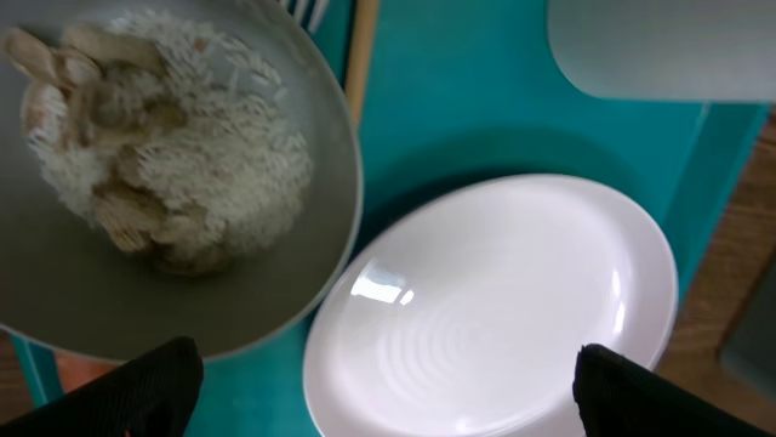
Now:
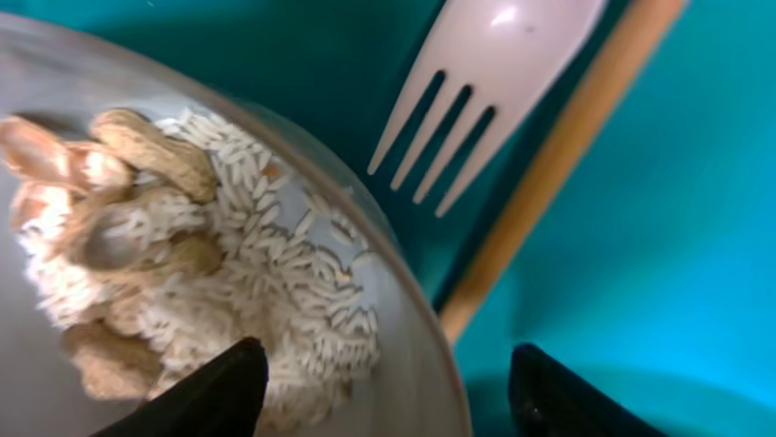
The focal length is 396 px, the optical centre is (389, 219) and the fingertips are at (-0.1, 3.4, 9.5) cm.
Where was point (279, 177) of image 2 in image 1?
[206, 48]
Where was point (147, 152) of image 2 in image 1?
[110, 47]
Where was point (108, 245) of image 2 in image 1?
[104, 117]
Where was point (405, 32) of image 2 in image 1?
out of view
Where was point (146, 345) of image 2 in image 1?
[150, 195]
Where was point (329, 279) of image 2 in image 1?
[262, 114]
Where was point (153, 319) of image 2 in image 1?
[150, 172]
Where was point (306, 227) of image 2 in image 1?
[235, 79]
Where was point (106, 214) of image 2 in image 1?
[97, 91]
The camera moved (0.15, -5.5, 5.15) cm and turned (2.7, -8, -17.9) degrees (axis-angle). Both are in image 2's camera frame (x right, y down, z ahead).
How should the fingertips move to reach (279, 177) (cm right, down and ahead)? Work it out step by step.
Same point in image 1: (206, 48)
Lens distortion: small
With the camera's turn undone = (206, 48) rotated by (-2.7, 8, 17.9) degrees = (325, 40)
Disparity in y = 40 - 177 = -137 px
Pixels from centre = 40 - 219 = -179 px
Depth = (focal length × move down - pixels from centre × move ahead) / disparity = (396 × (-5.5) - (-179) × 5.15) / (-137) = (-2178 - (-921.85)) / (-137) = -1256.15 / (-137) = 9.2 cm
Right of the camera = (x - centre x) × depth / focal length = (279 - 389) × 9.2 / 396 = -2.6 cm
Down from the camera = (y - centre y) × depth / focal length = (177 - 219) × 9.2 / 396 = -1.0 cm
Offset = (right, down, depth) - fingertips = (-2.6, -1.0, 9.2) - (-0.1, 3.4, 9.5) = (-2.5, -4.4, -0.3) cm
Between the fingers? no
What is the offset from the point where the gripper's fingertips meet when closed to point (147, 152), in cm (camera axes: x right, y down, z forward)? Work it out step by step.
Same point in image 1: (110, 47)
Lens distortion: small
With the camera's turn undone = (110, 47) rotated by (-2.7, 8, 17.9) degrees = (245, 18)
Disparity in y = 18 - 152 = -134 px
Pixels from centre = 18 - 219 = -201 px
Depth = (focal length × move down - pixels from centre × move ahead) / disparity = (396 × (-5.5) - (-201) × 5.15) / (-134) = (-2178 - (-1035.15)) / (-134) = -1142.85 / (-134) = 8.5 cm
Right of the camera = (x - centre x) × depth / focal length = (147 - 389) × 8.5 / 396 = -5.2 cm
Down from the camera = (y - centre y) × depth / focal length = (152 - 219) × 8.5 / 396 = -1.4 cm
Offset = (right, down, depth) - fingertips = (-5.2, -1.4, 8.5) - (-0.1, 3.4, 9.5) = (-5.1, -4.8, -1.0) cm
Between the fingers? no
